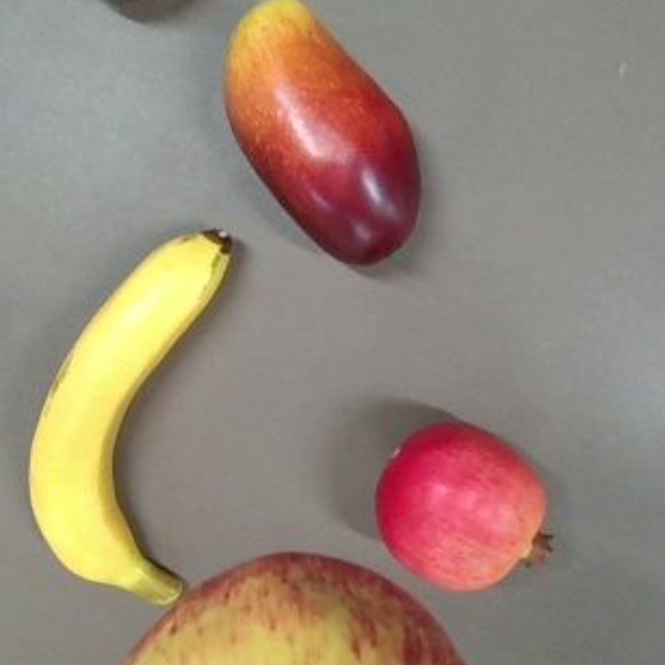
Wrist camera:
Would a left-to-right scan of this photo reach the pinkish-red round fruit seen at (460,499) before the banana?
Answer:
No
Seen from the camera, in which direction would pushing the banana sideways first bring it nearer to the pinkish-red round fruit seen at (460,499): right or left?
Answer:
Right
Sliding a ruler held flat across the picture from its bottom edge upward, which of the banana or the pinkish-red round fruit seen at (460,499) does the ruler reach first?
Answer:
The pinkish-red round fruit
